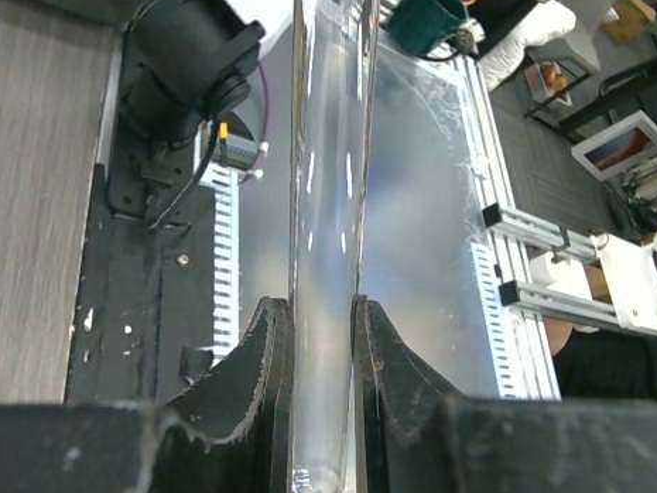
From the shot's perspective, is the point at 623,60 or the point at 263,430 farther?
the point at 623,60

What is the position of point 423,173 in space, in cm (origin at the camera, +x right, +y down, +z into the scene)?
(12.3, -9.6, 72.1)

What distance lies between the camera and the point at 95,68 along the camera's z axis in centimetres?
48.0

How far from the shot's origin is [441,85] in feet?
2.747

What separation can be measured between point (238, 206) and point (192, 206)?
0.048m

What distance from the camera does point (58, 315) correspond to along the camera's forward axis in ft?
1.267

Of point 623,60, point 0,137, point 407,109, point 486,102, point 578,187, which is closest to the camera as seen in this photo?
point 0,137

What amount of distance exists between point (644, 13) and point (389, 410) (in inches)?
182.31

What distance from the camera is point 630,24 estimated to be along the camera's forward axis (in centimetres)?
388.1

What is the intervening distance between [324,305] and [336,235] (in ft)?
0.056

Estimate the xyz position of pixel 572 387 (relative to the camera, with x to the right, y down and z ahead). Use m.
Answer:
(0.425, 0.246, 0.957)

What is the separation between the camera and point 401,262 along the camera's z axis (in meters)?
0.627

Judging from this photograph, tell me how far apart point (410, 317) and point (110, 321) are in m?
0.316

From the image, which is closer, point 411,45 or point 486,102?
point 411,45

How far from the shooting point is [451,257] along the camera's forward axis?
0.688 meters

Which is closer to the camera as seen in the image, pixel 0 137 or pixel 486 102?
pixel 0 137

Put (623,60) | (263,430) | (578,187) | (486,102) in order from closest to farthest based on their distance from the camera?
(263,430) → (486,102) → (578,187) → (623,60)

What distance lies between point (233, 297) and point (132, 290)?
0.087m

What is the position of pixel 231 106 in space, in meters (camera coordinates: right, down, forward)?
(-0.072, -0.104, 0.411)

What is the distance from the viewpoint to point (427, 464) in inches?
1.77

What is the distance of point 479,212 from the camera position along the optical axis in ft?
2.504

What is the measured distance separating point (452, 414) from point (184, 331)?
41.8 cm

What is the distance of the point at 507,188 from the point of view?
2.718 feet
